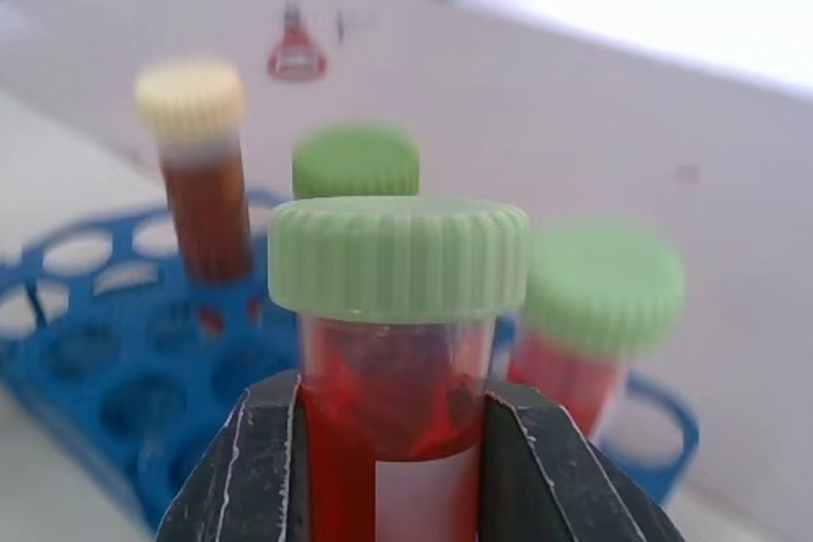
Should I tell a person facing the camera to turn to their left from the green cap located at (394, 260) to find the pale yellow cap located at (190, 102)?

no

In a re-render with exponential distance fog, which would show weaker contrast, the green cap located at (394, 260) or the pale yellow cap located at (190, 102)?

the pale yellow cap

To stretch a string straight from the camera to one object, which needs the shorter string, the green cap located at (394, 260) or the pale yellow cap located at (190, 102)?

the green cap

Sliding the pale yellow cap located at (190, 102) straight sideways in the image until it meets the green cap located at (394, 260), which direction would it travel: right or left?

right

